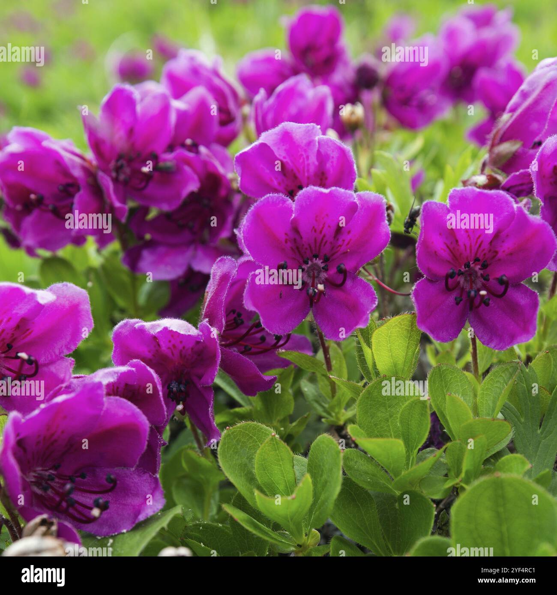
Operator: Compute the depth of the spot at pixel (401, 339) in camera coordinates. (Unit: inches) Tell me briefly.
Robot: Close to 8.5 inches.
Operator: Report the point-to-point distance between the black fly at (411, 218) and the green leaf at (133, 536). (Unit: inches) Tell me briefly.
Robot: Estimated: 3.7 inches.
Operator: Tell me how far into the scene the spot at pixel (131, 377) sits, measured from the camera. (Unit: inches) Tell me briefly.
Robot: Its depth is about 8.1 inches.
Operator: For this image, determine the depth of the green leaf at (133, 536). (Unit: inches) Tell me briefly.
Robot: Looks like 7.9 inches.
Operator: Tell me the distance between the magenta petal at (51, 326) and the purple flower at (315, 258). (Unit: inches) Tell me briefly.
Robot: About 2.3 inches, straight-line.
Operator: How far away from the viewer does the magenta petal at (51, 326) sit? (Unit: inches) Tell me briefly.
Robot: About 8.8 inches.
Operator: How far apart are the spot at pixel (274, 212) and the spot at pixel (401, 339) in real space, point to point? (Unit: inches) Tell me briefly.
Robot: My estimate is 1.5 inches.
